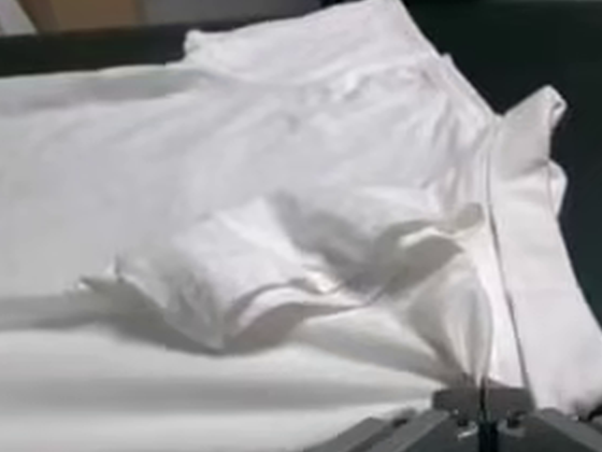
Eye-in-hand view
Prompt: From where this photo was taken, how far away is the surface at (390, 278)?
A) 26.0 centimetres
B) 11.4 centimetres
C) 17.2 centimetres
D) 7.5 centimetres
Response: A)

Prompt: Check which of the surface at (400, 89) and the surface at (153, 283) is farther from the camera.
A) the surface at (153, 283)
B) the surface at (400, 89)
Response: B)

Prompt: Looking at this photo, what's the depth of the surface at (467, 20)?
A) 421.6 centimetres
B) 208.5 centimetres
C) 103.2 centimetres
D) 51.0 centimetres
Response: D)

